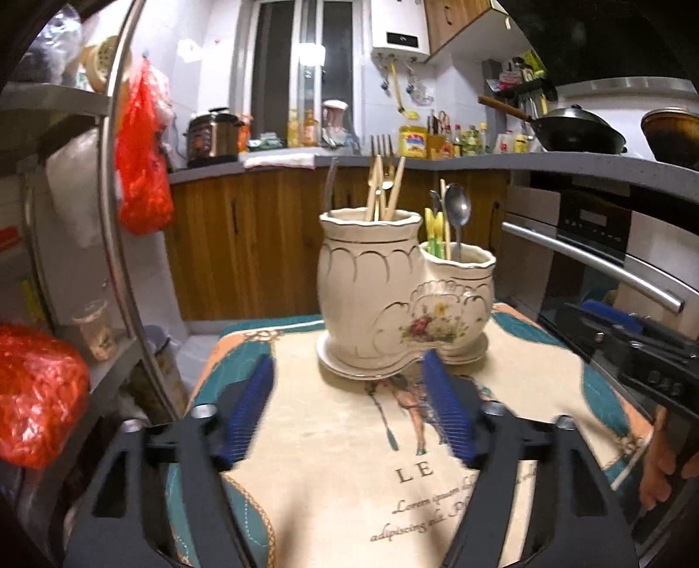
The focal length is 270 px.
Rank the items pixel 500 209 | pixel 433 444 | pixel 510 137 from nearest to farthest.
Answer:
pixel 433 444 → pixel 500 209 → pixel 510 137

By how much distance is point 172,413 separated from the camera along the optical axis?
17.96 inches

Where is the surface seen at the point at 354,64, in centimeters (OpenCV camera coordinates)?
(2.7, -152.5, 135.4)

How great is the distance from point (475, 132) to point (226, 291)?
4.832ft

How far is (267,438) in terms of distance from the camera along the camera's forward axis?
7.16 inches

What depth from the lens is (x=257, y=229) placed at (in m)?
1.031

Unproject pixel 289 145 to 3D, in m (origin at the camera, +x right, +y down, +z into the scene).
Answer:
(-0.361, -0.854, 1.416)

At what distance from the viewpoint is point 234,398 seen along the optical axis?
81mm

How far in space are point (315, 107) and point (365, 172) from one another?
0.869m

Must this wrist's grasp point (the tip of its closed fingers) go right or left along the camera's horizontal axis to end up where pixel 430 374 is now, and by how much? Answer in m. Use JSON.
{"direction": "right", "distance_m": 0.033}

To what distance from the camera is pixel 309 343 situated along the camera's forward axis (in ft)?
0.985

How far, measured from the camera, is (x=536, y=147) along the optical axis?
93.8 cm

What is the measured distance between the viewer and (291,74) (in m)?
1.328

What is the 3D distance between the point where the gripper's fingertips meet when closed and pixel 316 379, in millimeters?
134

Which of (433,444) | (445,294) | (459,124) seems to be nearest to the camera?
(433,444)

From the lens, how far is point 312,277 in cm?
114.3

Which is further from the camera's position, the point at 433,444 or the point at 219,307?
the point at 219,307

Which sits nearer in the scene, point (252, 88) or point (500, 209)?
point (500, 209)

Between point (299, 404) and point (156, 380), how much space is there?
0.409m

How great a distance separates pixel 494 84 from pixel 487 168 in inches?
35.98

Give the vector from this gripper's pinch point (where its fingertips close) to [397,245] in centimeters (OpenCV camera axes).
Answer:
(3.6, -6.7, 6.6)

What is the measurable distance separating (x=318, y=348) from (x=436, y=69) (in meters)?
1.834

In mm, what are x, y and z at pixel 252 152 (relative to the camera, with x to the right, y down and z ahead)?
(-587, -818, 1395)

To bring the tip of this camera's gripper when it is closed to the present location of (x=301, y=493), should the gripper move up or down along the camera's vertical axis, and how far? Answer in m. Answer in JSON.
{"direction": "down", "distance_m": 0.102}

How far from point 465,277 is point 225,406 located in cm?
20.2

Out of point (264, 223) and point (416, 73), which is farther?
point (416, 73)

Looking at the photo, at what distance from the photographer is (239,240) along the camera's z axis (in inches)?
40.80
